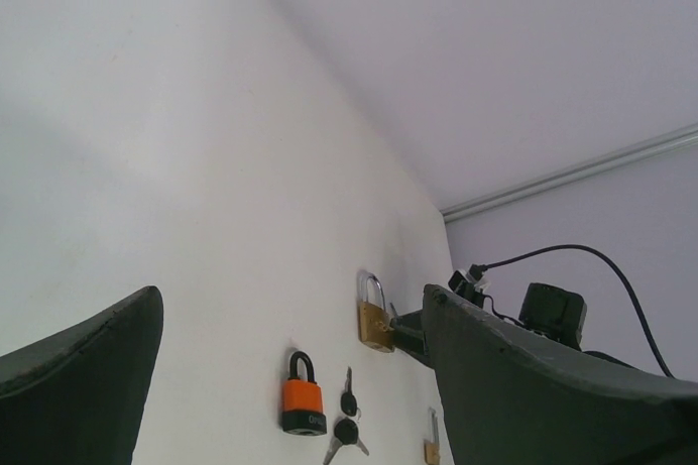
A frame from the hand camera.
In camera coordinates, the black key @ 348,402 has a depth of 0.454 m.
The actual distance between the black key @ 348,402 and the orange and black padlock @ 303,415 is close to 0.106 m.
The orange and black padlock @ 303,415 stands 0.024 m high.
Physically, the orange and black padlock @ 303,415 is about 0.074 m in length.
